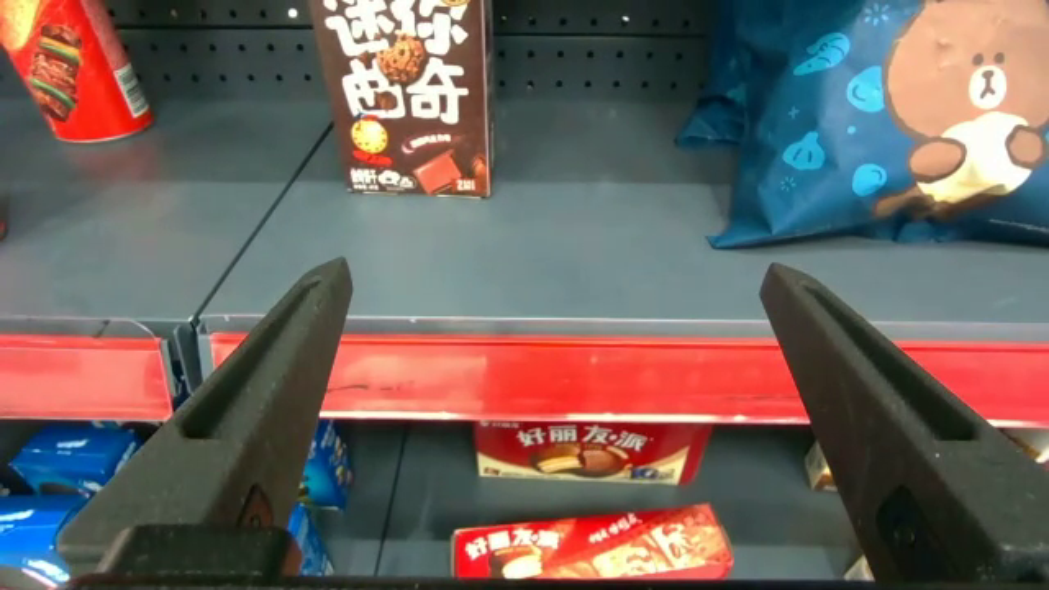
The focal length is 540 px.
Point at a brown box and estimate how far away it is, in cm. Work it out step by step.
Location: (410, 90)
Edges: (331, 99), (487, 99)
Size in the image = 487 - 331 = 156 px
Actual size ≈ 9.1 cm
Distance = focal length × actual size / size in the image = 540 × 9.1 / 156 = 31.5 cm
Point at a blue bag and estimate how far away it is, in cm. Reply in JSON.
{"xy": [887, 122], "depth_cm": 25.0}
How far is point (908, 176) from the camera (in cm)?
25.2
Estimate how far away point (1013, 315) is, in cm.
24.7
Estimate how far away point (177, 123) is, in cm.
43.0
